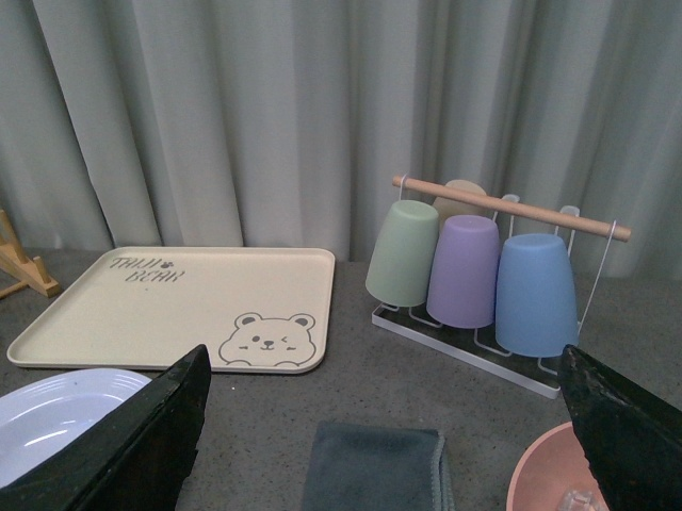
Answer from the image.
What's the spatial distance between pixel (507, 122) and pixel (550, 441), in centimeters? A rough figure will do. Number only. 46
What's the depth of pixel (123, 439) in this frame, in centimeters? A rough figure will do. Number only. 7
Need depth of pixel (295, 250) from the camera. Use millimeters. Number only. 690
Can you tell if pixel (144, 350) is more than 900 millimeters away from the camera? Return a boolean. False
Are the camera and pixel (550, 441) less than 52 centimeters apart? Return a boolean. True
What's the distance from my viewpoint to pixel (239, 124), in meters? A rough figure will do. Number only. 0.61
